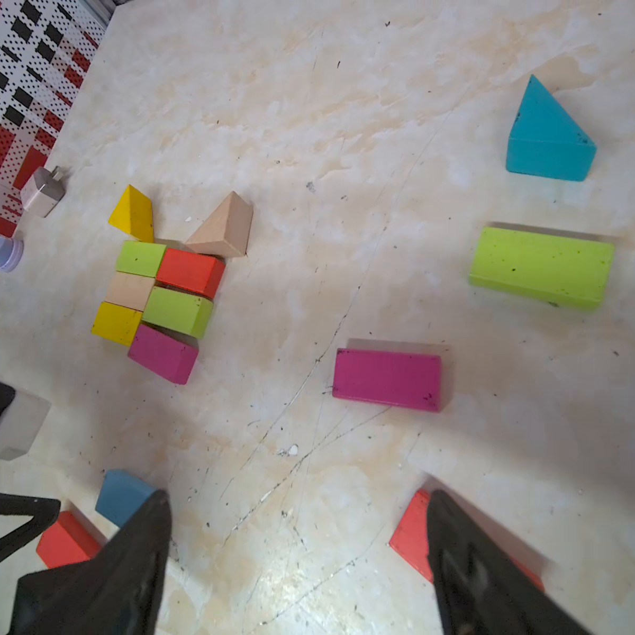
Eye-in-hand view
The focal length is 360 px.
> Pushing the magenta block @ (x=375, y=375) over toward the blue brick @ (x=552, y=151): left or right, camera view?
right
> For a grab at the centre of this view, which way would the grab be too far relative to the blue brick @ (x=552, y=151), left or right?
left
